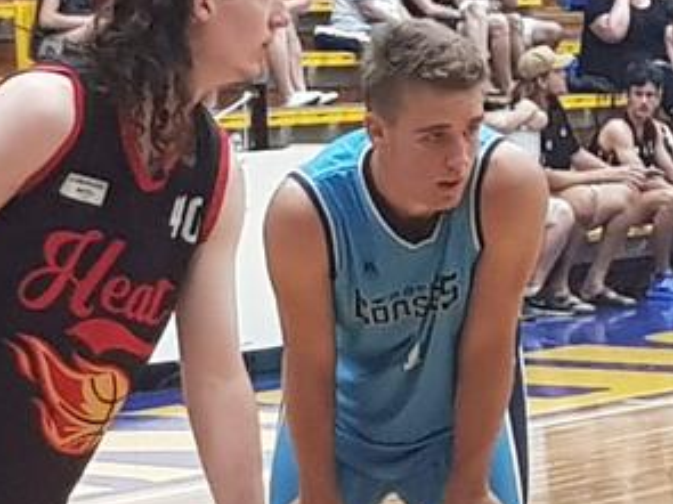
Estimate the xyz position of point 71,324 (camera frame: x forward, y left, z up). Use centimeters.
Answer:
(360, 36, -10)

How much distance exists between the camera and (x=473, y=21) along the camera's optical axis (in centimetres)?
1568

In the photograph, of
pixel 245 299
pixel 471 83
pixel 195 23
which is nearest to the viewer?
pixel 195 23

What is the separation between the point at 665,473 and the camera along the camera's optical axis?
9.31 meters

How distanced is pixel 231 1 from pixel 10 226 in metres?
0.42

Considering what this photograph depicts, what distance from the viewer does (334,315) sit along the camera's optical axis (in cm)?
438

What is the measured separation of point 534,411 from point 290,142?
4143 mm

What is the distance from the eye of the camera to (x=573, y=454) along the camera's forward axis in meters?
9.80

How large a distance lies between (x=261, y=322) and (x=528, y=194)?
7.76 meters

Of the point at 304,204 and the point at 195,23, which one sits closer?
the point at 195,23

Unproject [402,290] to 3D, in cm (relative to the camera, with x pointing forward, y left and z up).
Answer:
(437, -11, -6)

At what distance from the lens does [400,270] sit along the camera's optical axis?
14.3ft

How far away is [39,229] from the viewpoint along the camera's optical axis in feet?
11.5

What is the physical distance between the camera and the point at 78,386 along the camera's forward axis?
363cm

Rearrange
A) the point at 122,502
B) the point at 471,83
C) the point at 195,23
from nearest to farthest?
the point at 195,23 < the point at 471,83 < the point at 122,502

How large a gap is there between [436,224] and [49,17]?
9540 millimetres

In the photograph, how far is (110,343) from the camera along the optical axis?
11.9ft

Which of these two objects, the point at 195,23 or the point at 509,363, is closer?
the point at 195,23

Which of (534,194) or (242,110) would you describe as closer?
(534,194)

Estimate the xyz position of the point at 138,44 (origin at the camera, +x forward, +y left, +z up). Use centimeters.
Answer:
(348, 26, 27)

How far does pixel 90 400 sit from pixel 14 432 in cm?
11

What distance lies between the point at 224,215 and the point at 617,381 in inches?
335

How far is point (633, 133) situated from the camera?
1589 cm
